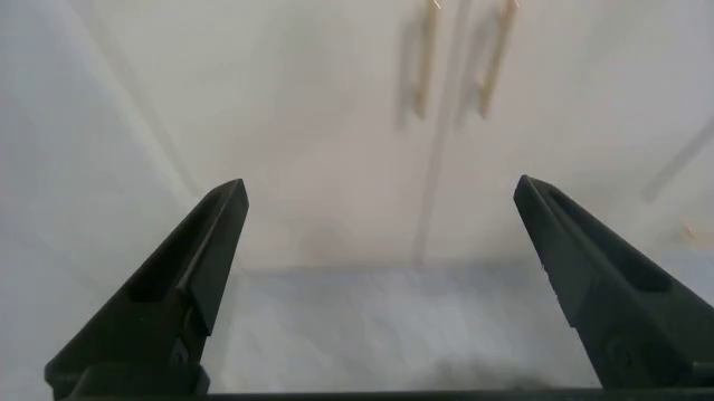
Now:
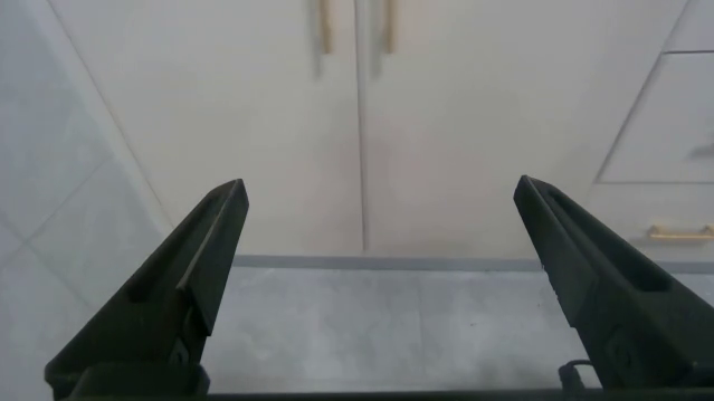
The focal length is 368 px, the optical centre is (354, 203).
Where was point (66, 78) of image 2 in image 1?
[135, 141]
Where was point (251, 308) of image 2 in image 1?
[304, 318]
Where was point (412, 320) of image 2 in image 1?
[455, 318]
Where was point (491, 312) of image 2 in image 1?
[522, 305]
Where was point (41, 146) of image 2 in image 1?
[127, 220]
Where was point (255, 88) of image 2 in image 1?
[335, 143]
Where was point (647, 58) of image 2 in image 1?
out of view
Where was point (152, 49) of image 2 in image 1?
[232, 113]
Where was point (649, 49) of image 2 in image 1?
out of view
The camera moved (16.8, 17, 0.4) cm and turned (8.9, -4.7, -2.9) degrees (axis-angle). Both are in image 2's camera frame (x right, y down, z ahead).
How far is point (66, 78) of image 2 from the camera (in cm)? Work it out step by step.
Match in image 1: (135, 141)
Lens distortion: small
Without the rotation = (135, 141) rotated by (-8.9, 4.7, 2.9) degrees = (179, 191)
Shift in x = 179 - 66 = 113 px
Pixels from centre = 179 - 354 = -175 px
Depth = (focal length · move right - pixels from centre · move ahead) / shift = (368 · 16.8 - (-175) · 0.4) / 113 = (6182.4 - (-70)) / 113 = 6252.4 / 113 = 55.3 cm
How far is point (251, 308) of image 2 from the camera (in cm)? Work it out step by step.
Match in image 1: (304, 318)
Lens distortion: small
Without the rotation = (304, 318) rotated by (-8.9, 4.7, 2.9) degrees = (325, 381)
Shift in x = 325 - 251 = 74 px
Pixels from centre = 325 - 354 = -29 px
Depth = (focal length · move right - pixels from centre · move ahead) / shift = (368 · 16.8 - (-29) · 0.4) / 74 = (6182.4 - (-11.6)) / 74 = 6194 / 74 = 83.7 cm
